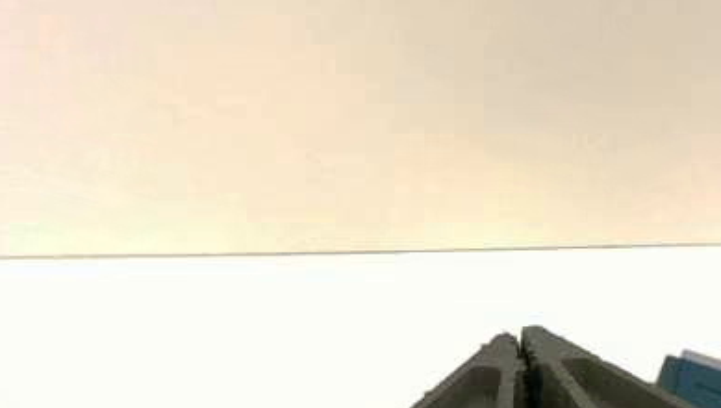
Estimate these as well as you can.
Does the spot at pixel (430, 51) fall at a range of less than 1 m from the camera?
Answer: Yes.
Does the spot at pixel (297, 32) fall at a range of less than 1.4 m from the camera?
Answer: Yes.
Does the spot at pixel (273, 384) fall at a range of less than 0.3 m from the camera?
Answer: No.
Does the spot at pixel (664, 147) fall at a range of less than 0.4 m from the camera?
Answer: No.
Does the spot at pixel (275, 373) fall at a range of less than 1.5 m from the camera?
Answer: Yes.
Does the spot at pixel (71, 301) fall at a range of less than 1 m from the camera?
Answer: Yes.
